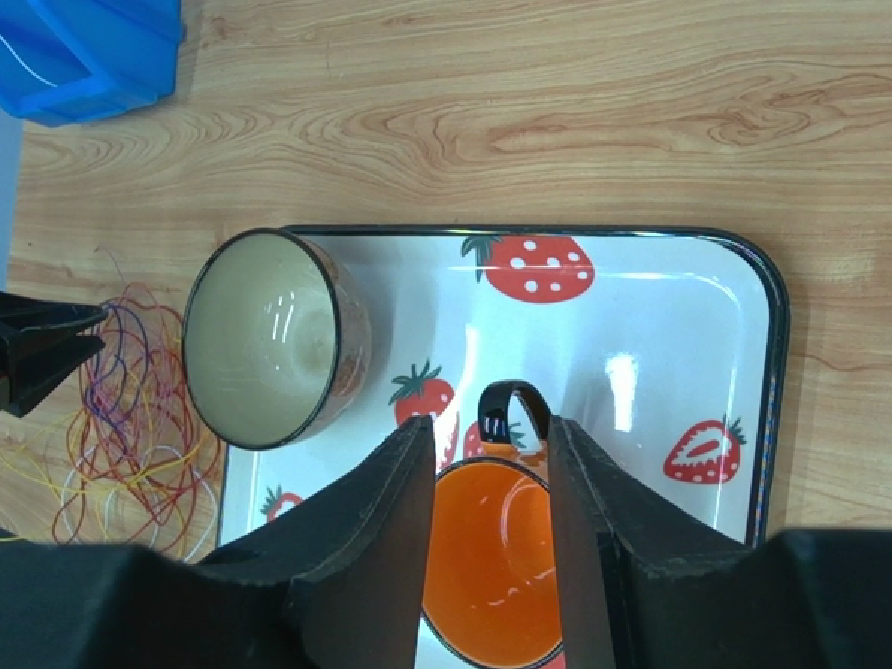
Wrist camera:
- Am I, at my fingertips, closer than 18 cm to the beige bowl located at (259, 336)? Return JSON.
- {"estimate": false}
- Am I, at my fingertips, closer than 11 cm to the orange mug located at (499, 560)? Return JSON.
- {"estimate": false}
